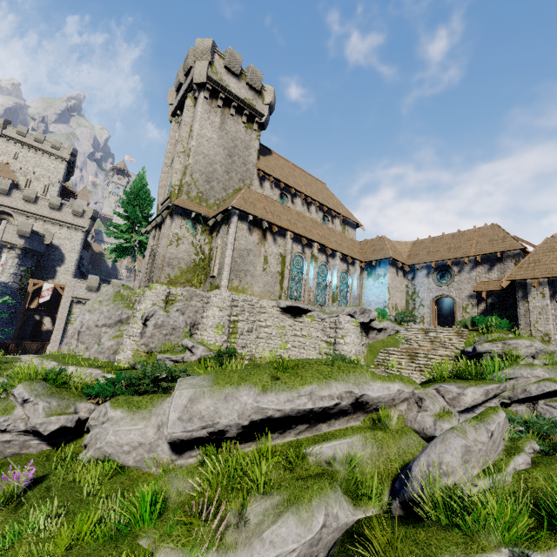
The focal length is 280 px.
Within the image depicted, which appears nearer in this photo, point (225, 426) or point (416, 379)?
point (225, 426)

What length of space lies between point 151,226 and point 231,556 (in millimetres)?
22698

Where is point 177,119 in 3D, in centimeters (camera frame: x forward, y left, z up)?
(2541, 925, 1449)

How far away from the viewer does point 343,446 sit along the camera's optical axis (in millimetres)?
7082

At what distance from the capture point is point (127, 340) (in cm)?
1620

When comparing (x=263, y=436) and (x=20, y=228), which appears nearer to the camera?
(x=263, y=436)

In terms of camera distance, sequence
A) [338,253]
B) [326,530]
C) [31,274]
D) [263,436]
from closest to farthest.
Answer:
[326,530] < [263,436] < [338,253] < [31,274]

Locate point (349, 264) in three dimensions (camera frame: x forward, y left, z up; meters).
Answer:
(27.09, -6.90, 1.40)

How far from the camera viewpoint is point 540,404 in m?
11.4

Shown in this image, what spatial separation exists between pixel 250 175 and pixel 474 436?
2334 cm

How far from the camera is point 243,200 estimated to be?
20.2 meters

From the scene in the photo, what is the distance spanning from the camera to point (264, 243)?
818 inches

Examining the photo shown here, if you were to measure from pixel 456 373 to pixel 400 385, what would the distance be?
1.97 meters

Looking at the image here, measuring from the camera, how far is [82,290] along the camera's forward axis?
131 ft

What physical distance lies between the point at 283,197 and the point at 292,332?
45.2ft

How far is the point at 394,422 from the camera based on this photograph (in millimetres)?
7750

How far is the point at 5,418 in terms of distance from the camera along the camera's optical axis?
7652 mm

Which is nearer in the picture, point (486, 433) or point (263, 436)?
point (486, 433)

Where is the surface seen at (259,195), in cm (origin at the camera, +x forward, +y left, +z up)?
(2262, 152, 675)

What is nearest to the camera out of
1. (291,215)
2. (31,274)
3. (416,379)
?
(416,379)

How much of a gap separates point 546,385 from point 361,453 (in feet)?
32.1

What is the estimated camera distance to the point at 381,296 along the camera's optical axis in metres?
25.8

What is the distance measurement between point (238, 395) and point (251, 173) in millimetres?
21189
